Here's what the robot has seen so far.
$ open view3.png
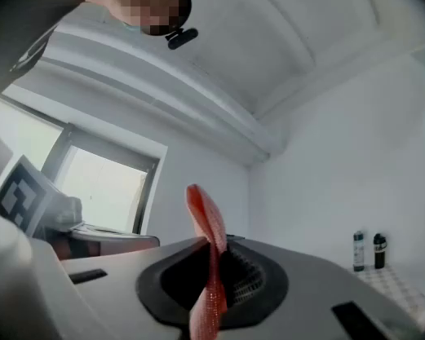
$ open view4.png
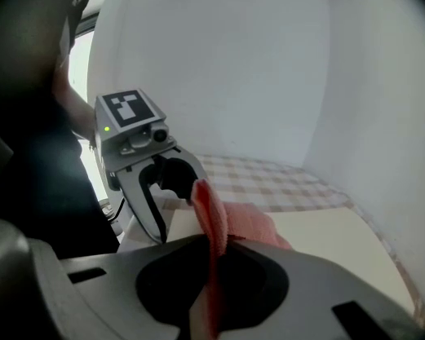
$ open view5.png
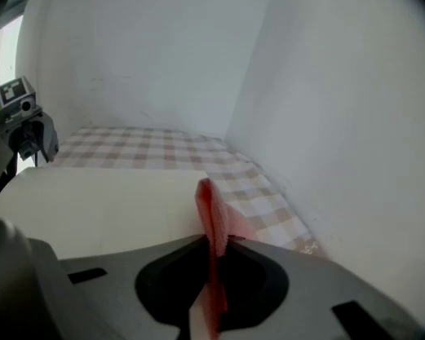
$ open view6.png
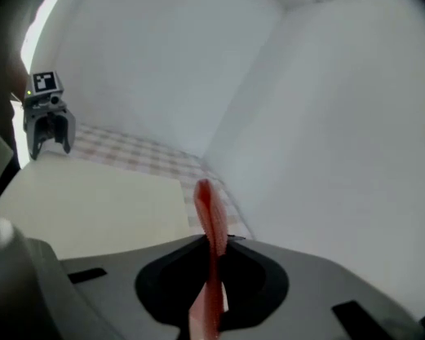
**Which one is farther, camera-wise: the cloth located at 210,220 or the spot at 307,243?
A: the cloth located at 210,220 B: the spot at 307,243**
B: the spot at 307,243

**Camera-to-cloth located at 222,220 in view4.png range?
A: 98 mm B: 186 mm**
A: 98 mm

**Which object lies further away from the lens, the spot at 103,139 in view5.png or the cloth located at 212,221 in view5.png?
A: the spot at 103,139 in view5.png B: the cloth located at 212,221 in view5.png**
A: the spot at 103,139 in view5.png

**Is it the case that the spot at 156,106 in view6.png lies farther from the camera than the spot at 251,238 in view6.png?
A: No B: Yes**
B: Yes

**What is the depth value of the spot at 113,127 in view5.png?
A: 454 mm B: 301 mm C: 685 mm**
A: 454 mm

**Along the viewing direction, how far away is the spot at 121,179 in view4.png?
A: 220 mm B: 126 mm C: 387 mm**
B: 126 mm

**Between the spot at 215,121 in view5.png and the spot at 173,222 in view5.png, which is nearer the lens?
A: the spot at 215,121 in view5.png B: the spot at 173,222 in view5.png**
B: the spot at 173,222 in view5.png

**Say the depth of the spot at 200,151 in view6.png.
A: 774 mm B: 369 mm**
A: 774 mm

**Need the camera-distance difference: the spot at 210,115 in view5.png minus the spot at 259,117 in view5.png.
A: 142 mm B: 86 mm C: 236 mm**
A: 142 mm

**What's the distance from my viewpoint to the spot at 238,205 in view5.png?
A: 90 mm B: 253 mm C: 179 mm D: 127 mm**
B: 253 mm

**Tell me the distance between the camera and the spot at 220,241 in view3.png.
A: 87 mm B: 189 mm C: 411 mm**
A: 87 mm

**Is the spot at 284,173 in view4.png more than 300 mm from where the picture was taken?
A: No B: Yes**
B: Yes

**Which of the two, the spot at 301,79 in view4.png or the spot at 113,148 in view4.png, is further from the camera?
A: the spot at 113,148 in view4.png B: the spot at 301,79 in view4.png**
B: the spot at 301,79 in view4.png

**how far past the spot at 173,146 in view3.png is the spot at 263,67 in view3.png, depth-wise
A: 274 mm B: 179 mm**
A: 274 mm

